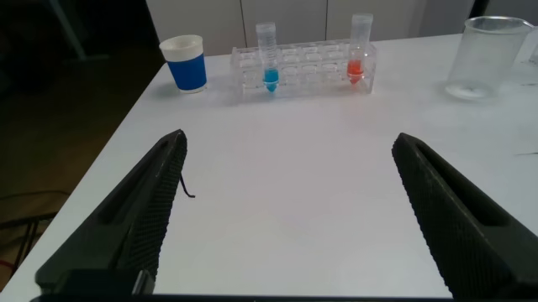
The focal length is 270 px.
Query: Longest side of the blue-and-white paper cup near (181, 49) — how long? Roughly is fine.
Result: 4 inches
